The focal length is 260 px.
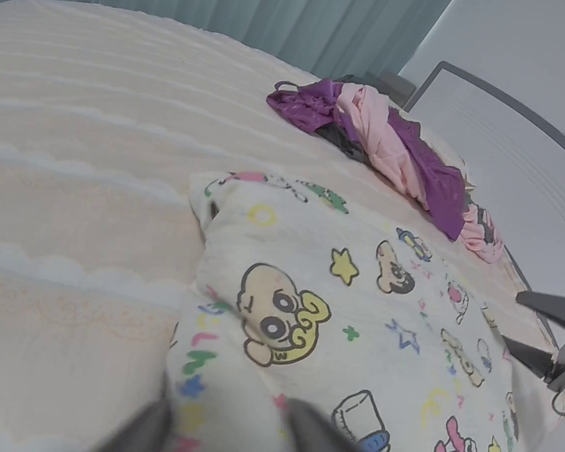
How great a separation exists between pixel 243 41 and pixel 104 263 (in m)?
1.585

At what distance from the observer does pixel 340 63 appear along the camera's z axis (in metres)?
1.532

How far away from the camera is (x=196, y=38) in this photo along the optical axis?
68.3 cm

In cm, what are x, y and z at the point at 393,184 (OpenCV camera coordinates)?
(19.1, -7.4, 44.7)

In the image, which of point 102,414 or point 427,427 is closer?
point 102,414

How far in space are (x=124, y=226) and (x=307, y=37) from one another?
1640 millimetres

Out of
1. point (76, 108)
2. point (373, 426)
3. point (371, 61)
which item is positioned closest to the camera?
point (373, 426)

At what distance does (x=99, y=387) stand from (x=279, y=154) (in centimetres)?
27.0

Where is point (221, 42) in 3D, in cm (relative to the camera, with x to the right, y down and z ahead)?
(-17.4, -62.6, 79.2)

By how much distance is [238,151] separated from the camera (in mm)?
251

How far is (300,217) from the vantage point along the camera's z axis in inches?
5.99

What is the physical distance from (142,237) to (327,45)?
5.596 feet

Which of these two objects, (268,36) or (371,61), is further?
(371,61)

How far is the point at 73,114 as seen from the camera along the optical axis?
172mm

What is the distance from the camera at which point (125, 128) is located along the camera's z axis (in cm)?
19.0

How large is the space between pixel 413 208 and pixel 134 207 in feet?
1.432

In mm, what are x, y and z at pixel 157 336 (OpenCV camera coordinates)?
(-52, 46, 94)

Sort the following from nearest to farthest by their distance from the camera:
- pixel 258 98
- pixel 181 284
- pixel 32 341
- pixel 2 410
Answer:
pixel 2 410
pixel 32 341
pixel 181 284
pixel 258 98

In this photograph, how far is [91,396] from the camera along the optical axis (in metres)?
0.062

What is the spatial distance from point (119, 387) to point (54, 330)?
3.5 cm

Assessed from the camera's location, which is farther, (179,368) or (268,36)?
(268,36)

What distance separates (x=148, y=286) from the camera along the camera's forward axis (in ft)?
0.355

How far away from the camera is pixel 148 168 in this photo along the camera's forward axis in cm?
16.8
